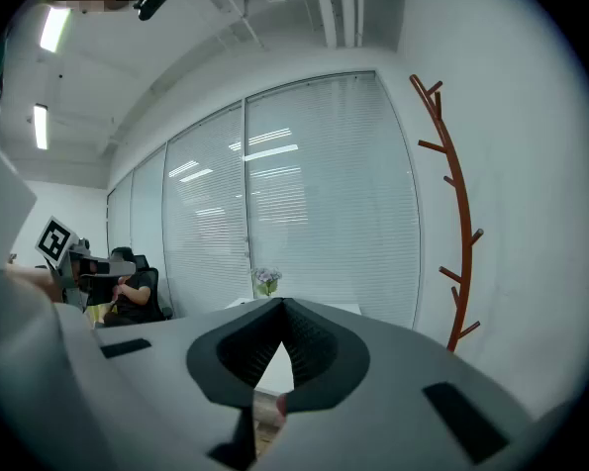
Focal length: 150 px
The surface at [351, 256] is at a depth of 0.848 metres.
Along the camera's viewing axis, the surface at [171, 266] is 1.255 metres out.
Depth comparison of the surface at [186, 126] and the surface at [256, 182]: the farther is the surface at [186, 126].
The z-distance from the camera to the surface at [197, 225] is 1.138 metres.
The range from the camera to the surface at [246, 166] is 1.019 metres.
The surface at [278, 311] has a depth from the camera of 0.101 metres.
